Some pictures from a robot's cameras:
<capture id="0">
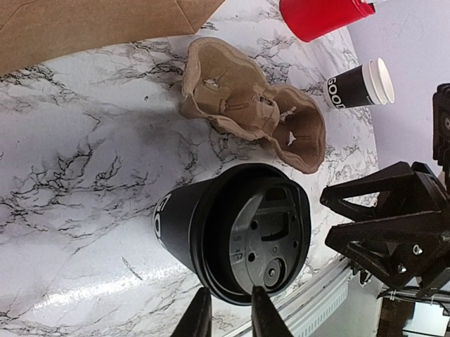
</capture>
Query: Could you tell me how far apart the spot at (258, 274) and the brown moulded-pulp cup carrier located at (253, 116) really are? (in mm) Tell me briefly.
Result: My estimate is 172 millimeters.
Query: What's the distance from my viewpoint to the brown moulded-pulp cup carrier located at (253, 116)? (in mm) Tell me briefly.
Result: The depth is 247 millimeters.
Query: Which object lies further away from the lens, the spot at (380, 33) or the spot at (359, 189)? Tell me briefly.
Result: The spot at (380, 33) is the more distant one.
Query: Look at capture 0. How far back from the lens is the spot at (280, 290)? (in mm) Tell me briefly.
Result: Roughly 128 millimeters from the viewpoint.
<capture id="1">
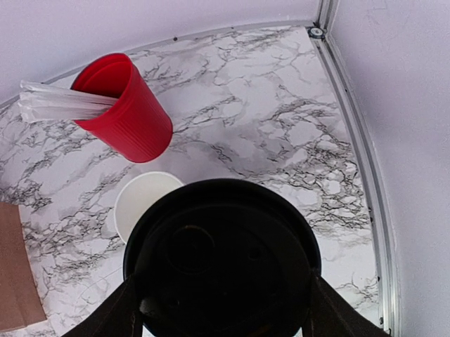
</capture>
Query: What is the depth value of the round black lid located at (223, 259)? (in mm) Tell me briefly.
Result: It's 82 millimeters away.
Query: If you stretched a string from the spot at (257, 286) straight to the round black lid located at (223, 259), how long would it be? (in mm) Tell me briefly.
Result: Roughly 16 millimeters in a straight line.
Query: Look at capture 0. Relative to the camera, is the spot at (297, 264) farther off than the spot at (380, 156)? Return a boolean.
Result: false
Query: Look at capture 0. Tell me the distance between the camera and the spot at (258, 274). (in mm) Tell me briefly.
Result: 120 millimeters, roughly.
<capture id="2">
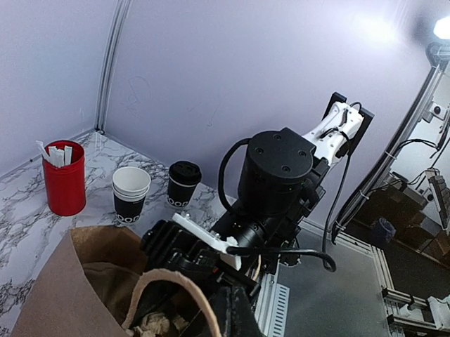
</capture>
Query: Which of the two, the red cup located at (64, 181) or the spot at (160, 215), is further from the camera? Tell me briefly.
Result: The more distant is the spot at (160, 215).
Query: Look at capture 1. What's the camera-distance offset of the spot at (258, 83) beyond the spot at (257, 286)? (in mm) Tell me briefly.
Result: It's 332 millimeters deeper.
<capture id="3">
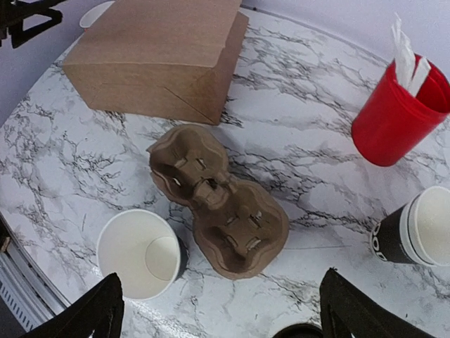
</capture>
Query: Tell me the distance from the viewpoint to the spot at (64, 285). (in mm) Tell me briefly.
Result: Maybe 296 millimeters.
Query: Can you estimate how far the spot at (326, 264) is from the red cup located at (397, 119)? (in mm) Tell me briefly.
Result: I'd say 210 millimeters.
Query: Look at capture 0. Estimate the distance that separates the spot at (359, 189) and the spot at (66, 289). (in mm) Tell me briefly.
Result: The distance is about 250 millimeters.
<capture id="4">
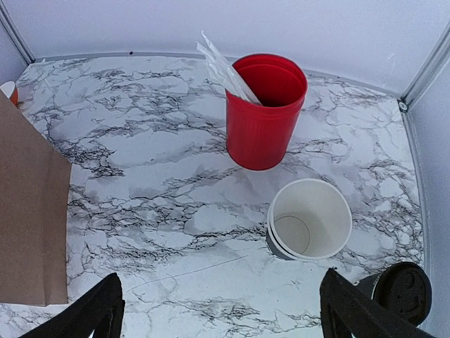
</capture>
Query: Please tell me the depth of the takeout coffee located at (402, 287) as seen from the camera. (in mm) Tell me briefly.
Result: Looks like 191 millimeters.
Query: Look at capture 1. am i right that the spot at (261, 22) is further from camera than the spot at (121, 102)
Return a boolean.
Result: true
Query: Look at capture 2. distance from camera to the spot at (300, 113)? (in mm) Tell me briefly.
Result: 679 millimeters, roughly.
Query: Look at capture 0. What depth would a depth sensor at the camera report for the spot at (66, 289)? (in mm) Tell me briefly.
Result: Roughly 150 millimeters.
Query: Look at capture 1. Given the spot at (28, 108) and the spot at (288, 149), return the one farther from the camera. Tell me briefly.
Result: I'd go with the spot at (288, 149).
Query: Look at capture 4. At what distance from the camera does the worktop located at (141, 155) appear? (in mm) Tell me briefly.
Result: Estimated at 415 millimeters.
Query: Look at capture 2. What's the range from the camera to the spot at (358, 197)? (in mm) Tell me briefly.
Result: About 721 millimeters from the camera.
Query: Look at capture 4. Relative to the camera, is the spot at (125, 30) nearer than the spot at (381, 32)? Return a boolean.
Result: false
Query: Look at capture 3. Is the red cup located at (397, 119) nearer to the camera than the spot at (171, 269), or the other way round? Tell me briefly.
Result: The red cup located at (397, 119) is the nearer one.
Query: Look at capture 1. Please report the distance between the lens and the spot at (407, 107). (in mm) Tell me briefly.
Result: Looks like 270 millimeters.
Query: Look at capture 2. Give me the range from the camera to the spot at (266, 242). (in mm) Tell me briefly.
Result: The spot at (266, 242) sits about 231 millimeters away.
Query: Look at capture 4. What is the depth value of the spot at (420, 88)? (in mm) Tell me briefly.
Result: 442 millimeters.
